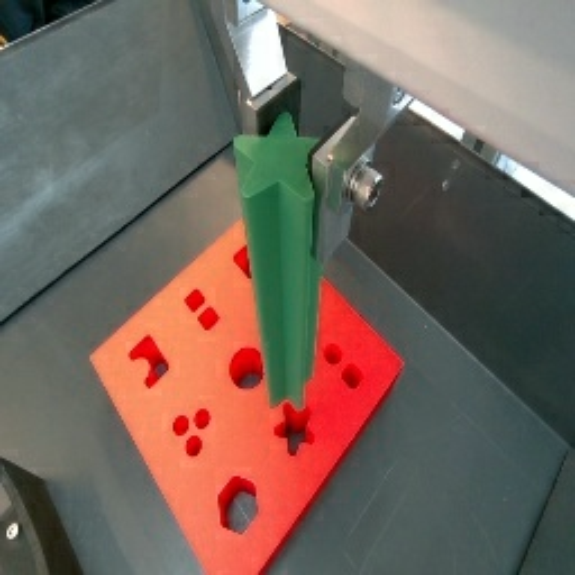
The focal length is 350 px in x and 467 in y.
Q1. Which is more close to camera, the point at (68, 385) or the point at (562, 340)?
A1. the point at (562, 340)

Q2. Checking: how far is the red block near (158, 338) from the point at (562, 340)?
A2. 40.1 cm

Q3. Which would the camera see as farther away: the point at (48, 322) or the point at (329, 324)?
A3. the point at (48, 322)

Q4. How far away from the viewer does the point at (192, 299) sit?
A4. 39.4 cm

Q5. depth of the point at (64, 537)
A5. 32.2 cm

